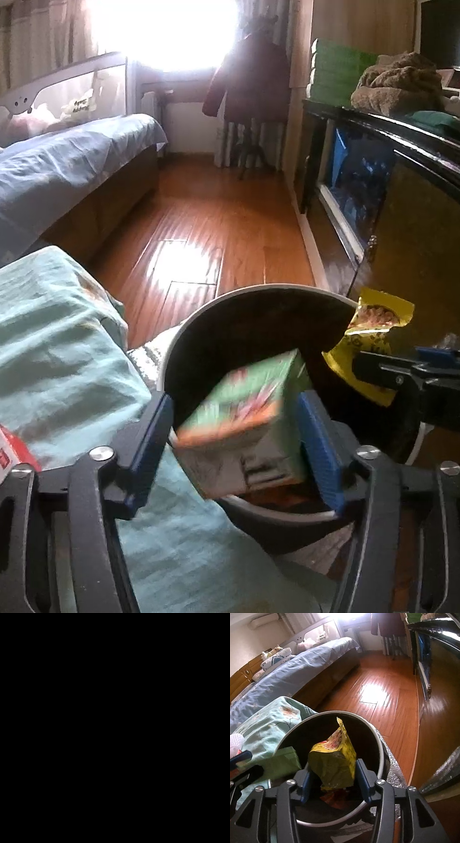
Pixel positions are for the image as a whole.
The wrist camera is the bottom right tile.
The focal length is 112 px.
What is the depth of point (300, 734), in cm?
23.3
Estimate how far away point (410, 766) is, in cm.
46.3
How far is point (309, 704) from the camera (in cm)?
90.3
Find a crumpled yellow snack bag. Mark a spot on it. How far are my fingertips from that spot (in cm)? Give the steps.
Where the fingertips would meet: at (334, 763), depth ≈ 12.9 cm
Crumpled yellow snack bag: at (335, 762), depth ≈ 9.8 cm
Forward = object depth - fingertip depth = 9.8 - 12.9 = -3.1 cm
Right of the fingertips ≈ 0.1 cm
Down from the fingertips ≈ -1.0 cm
Straight-line distance = √(forward² + right² + down²) = √((-3.1)² + 0.1² + (-1.0)²) = 3.3 cm
